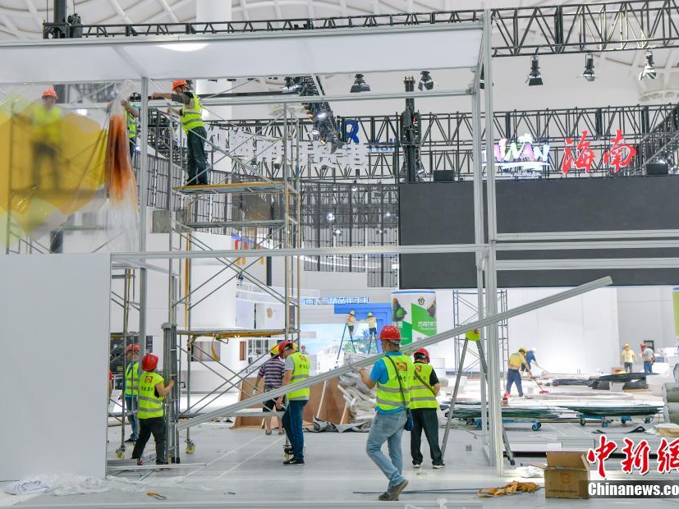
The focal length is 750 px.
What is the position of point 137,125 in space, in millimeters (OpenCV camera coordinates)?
(-6220, -3983, 23067)

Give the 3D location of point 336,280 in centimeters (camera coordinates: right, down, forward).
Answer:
(-16, 128, 3707)

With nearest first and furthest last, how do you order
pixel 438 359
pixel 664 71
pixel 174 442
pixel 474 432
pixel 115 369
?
pixel 174 442
pixel 474 432
pixel 115 369
pixel 438 359
pixel 664 71

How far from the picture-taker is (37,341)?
9.62 metres

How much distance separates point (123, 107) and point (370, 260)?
40.4 m

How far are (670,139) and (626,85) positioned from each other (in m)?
8.82

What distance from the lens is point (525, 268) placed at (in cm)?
925

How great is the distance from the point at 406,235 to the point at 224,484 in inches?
538

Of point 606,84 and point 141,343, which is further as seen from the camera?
point 606,84

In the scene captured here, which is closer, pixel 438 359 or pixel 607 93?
pixel 438 359

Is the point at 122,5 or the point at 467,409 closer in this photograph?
the point at 467,409

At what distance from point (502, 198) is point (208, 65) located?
13058mm

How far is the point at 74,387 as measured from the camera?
9481mm

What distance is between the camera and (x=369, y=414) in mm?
17041

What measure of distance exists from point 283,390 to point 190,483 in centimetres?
212

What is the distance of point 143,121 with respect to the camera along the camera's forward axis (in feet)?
34.0

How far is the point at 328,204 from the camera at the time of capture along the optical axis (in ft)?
143

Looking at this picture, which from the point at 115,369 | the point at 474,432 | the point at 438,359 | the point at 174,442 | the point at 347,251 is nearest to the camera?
the point at 347,251

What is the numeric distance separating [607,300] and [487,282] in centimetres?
2513

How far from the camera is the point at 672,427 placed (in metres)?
12.4

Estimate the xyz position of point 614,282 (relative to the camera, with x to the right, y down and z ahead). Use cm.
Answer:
(794, 82, 2146)

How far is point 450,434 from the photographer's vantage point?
14.2 meters

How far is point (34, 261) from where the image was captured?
9.78 m
